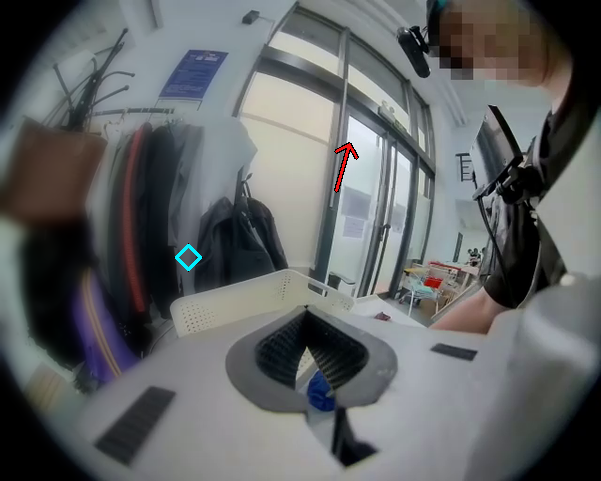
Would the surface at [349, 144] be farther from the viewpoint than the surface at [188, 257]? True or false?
true
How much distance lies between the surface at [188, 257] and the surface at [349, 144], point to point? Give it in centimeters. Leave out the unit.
163.0
